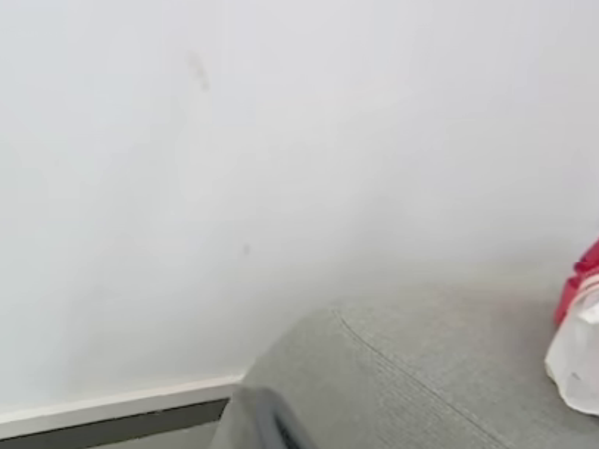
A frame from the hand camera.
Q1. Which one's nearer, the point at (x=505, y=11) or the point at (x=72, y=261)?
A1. the point at (x=72, y=261)

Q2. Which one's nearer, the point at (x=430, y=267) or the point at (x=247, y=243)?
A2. the point at (x=247, y=243)

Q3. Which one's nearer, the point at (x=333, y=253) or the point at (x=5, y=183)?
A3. the point at (x=5, y=183)

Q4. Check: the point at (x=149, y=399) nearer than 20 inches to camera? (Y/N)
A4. N

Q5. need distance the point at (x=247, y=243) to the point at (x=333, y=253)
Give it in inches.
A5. roughly 5.6 inches

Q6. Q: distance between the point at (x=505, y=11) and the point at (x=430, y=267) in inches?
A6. roughly 12.8 inches

